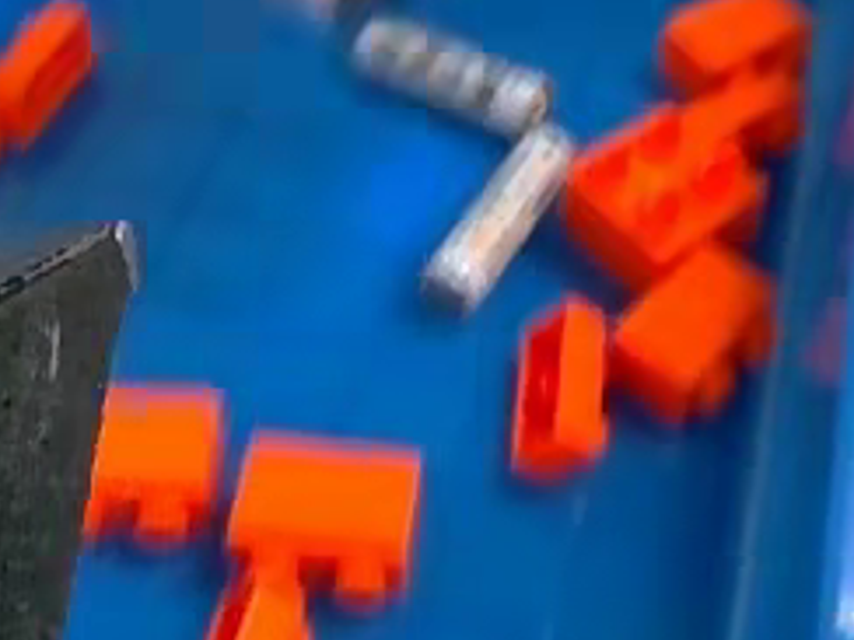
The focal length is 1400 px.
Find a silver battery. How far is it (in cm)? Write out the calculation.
Pixel: (432, 68)
Opposite edges: (357, 38), (549, 114)
Apparent size = sqrt((549 - 357)^2 + (114 - 38)^2) = 206 px
Physical size ≈ 4.8 cm
Depth = focal length * physical size / apparent size = 1400 * 4.8 / 206 = 32.6 cm
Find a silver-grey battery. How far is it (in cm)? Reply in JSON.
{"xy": [519, 197], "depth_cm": 28.4}
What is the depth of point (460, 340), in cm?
27.4
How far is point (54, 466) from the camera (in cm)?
8.4
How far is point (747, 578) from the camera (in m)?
0.23
